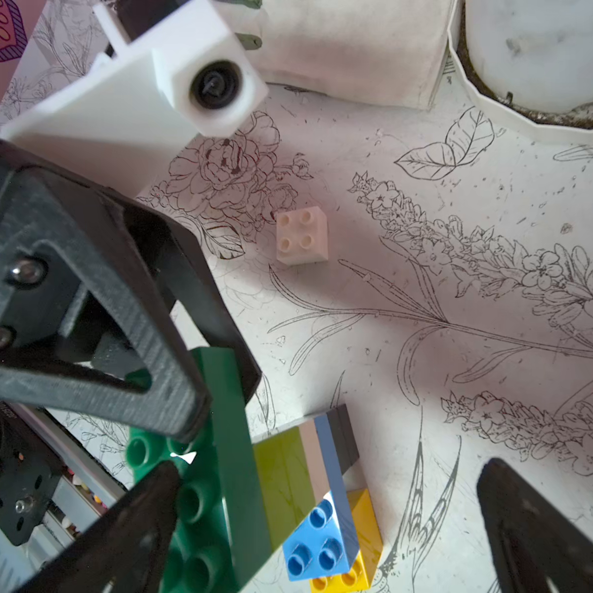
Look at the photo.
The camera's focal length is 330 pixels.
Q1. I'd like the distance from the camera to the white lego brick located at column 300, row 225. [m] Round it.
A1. 0.23 meters.

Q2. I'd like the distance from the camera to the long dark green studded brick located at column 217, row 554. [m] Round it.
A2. 0.09 meters.

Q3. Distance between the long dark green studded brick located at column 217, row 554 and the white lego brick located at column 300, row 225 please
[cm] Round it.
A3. 18 centimeters.

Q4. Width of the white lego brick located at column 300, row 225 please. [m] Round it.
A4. 0.04 meters.

